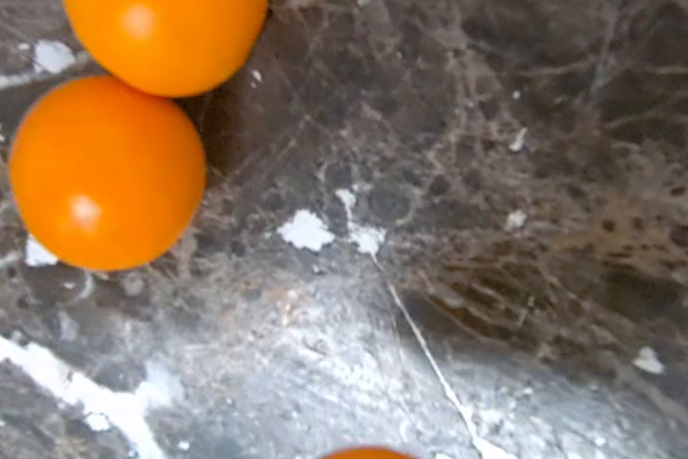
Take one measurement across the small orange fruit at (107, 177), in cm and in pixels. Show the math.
Real size ≈ 3.2 cm
Edges: (14, 140), (194, 212)
Size in the image = √((194 − 14)² + (212 − 140)²) = 194 px
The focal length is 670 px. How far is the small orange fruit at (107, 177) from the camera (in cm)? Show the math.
Depth = focal length × real size / size in the image = 670 × 3.2 / 194 = 11.1 cm
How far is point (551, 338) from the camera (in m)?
0.12
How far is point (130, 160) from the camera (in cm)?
11.1
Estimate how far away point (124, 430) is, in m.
0.15
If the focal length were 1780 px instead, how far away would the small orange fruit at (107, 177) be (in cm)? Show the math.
Depth = focal length × real size / size in the image = 1780 × 3.2 / 194 = 29.4 cm
